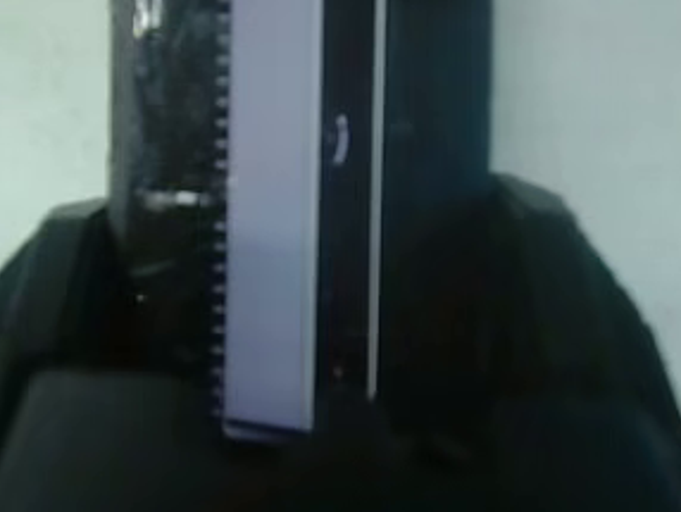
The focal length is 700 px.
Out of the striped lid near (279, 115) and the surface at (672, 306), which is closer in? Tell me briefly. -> The striped lid near (279, 115) is the nearer one.
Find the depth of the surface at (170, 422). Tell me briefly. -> Close to 54 mm.
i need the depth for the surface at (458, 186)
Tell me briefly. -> Depth: 101 mm.
